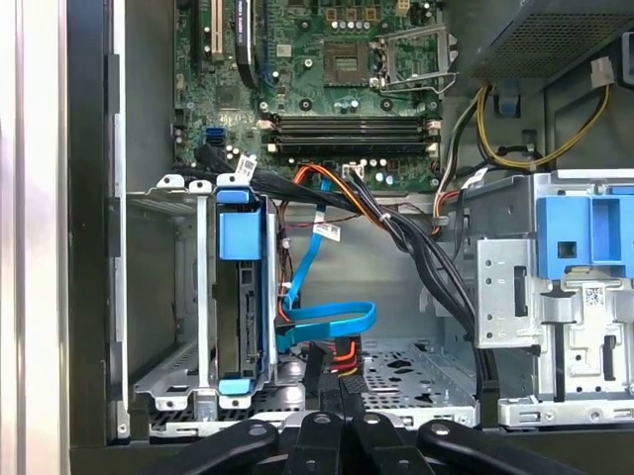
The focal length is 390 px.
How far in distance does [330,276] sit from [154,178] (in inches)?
7.08

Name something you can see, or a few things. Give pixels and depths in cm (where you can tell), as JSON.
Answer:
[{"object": "blue data cable", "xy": [332, 321]}, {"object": "disk", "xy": [243, 302], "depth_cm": 22.2}]

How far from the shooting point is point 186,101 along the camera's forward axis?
357 mm

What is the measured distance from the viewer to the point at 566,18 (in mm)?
250

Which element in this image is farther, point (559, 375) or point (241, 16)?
point (241, 16)

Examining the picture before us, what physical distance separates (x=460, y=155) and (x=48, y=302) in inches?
16.36

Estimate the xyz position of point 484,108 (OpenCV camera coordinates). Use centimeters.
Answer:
(16.4, -13.1, 37.7)

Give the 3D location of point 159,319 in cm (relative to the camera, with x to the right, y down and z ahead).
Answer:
(-12.5, 6.1, 31.4)

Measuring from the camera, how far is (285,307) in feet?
0.954

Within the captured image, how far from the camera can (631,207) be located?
8.34 inches

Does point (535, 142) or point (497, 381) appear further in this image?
point (535, 142)

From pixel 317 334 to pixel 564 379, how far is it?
0.142m

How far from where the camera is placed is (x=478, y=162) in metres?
0.376

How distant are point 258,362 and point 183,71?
27.6cm

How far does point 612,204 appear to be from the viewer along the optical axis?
214mm

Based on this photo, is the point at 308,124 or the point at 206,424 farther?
the point at 308,124

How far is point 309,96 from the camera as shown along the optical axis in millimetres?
362

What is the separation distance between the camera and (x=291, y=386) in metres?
0.238
